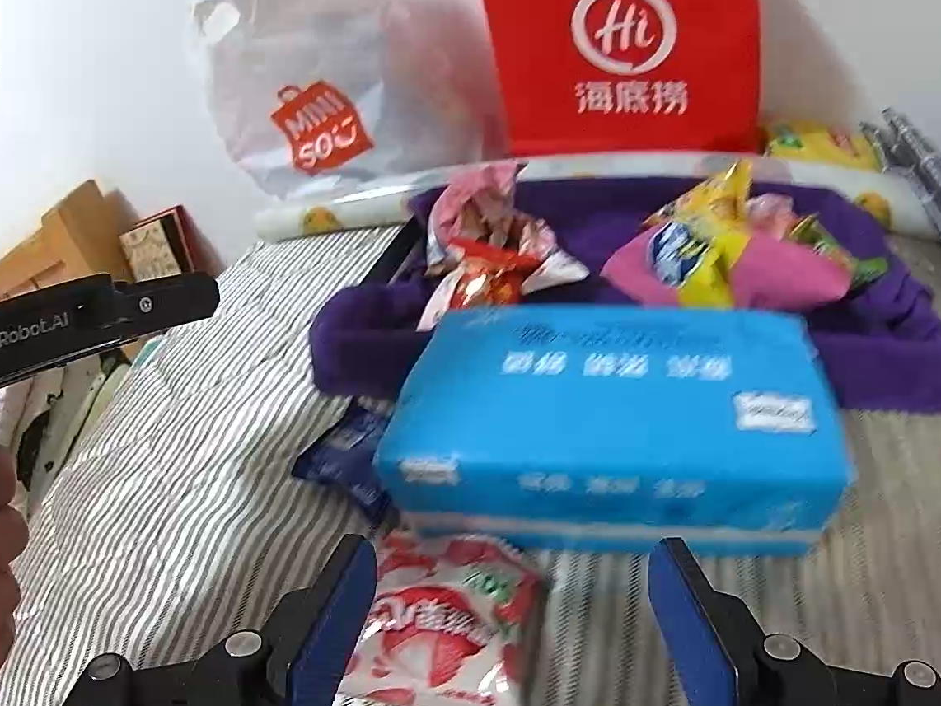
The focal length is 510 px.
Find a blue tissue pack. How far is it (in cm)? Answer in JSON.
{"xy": [619, 423], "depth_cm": 15.5}
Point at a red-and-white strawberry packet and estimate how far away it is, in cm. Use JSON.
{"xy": [446, 629], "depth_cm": 15.1}
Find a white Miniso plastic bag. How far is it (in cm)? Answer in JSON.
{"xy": [306, 77], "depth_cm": 34.7}
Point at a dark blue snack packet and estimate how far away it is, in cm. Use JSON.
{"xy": [347, 456], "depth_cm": 22.2}
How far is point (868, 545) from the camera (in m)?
0.165
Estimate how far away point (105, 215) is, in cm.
63.4
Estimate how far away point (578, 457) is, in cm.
15.0
